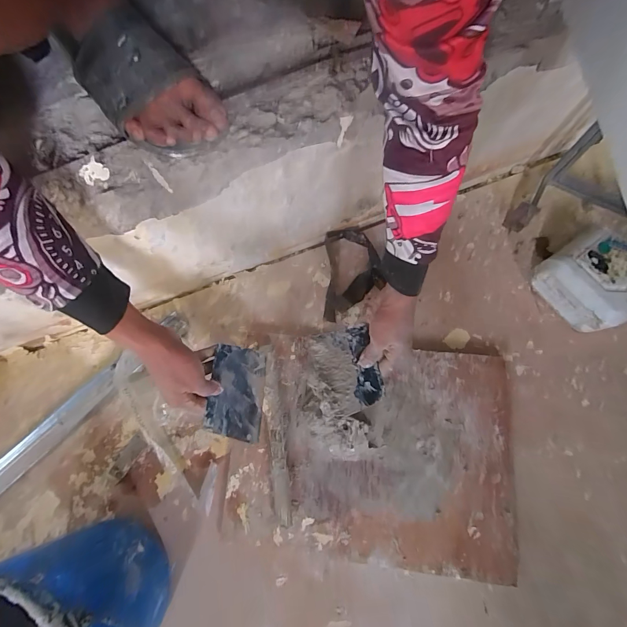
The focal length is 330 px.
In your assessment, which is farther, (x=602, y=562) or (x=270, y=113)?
(x=602, y=562)

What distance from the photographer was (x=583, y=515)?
22.36 inches

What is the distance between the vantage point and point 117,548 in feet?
1.545

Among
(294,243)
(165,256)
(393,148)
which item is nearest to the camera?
(393,148)

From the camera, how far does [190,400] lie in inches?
16.63

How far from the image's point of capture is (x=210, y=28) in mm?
457

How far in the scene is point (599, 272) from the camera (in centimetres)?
55.7

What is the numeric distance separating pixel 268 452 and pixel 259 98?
0.550 m

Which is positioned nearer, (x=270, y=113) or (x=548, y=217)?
(x=270, y=113)

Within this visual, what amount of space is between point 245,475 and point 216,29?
68.8 cm

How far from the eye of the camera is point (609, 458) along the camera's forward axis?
23.27 inches

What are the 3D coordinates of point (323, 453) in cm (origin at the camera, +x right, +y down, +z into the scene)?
(1.8, 24.7, 57.8)

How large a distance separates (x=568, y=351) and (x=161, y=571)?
0.816 meters

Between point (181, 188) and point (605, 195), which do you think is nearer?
point (181, 188)

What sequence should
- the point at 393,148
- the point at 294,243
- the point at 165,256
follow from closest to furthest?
the point at 393,148, the point at 165,256, the point at 294,243

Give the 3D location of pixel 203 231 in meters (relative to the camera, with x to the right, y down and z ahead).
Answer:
(-0.172, -0.128, 0.512)

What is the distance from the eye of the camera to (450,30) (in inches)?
9.37

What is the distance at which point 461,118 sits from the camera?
0.300m

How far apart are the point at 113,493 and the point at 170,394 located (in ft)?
1.090

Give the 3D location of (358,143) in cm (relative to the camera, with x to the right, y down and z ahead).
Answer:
(6.4, -23.9, 46.2)

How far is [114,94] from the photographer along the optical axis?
37.5 cm

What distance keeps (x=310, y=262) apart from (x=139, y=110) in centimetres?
37.7

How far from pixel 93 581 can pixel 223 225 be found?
49.1 centimetres
